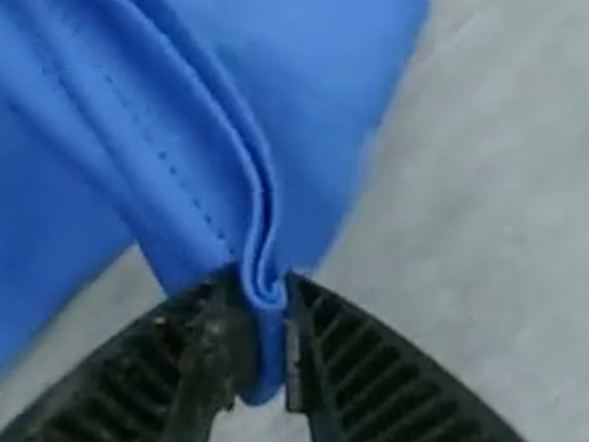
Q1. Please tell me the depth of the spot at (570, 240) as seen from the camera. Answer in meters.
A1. 0.352 m.

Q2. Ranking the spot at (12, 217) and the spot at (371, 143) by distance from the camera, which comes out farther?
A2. The spot at (371, 143).

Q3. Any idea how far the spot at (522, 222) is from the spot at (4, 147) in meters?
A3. 0.193 m.

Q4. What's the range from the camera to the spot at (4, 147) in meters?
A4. 0.232 m.

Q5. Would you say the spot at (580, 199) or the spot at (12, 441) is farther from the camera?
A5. The spot at (580, 199).

